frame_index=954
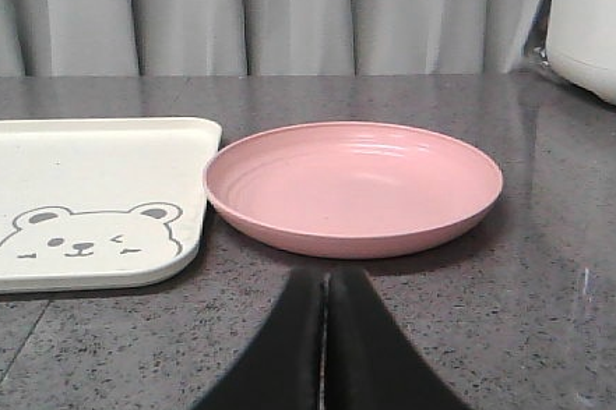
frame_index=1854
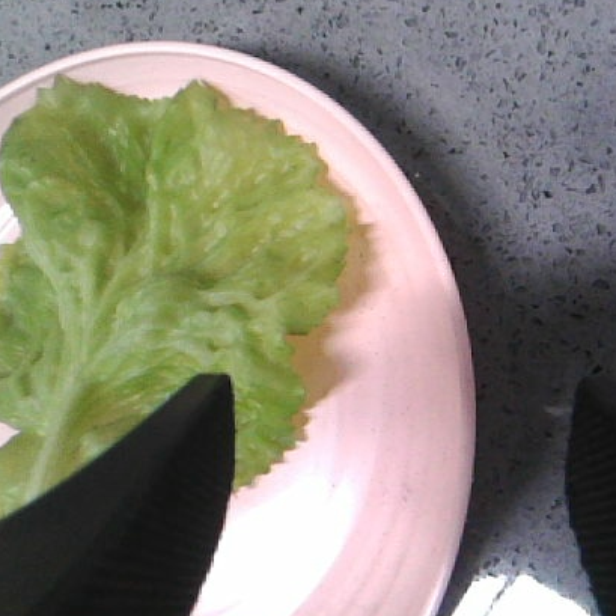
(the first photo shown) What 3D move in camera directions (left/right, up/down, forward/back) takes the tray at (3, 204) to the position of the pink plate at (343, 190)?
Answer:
right 0.227 m; up 0.008 m; forward 0.020 m
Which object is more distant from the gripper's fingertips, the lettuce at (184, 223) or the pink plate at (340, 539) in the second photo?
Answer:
the lettuce
